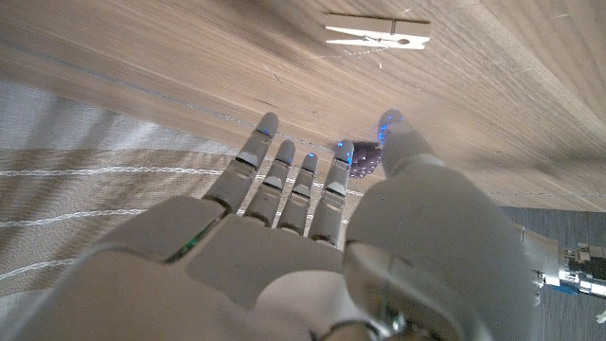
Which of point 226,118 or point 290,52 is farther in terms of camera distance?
point 226,118

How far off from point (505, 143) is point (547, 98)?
11.4cm

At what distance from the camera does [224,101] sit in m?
0.34

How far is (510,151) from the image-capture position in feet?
1.03

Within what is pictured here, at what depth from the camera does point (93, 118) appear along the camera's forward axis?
20.80 inches

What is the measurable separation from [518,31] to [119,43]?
1.221 feet

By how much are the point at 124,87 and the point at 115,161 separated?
0.28 m

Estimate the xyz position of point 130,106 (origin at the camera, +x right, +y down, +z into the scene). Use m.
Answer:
(-0.385, -0.144, 0.463)

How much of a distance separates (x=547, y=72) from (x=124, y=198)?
2.571ft

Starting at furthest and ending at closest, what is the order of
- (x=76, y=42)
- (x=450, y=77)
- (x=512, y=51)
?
(x=76, y=42)
(x=450, y=77)
(x=512, y=51)

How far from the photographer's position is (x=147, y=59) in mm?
264

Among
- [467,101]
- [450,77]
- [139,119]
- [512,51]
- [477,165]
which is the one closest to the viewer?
[512,51]

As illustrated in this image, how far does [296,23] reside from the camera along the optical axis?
0.553 ft

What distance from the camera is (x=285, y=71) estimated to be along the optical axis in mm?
231

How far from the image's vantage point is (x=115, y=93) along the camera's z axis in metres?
0.41

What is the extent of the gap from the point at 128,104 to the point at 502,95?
2.048ft

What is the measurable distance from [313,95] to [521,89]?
0.659 ft

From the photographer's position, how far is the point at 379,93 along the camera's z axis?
23.7 centimetres

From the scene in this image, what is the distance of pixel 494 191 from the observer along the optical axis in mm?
559

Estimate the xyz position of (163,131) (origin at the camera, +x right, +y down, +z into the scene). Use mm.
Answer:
(-401, -121, 593)

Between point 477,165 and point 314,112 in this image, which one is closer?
point 314,112

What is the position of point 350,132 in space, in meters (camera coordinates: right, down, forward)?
(0.075, -0.072, 0.357)
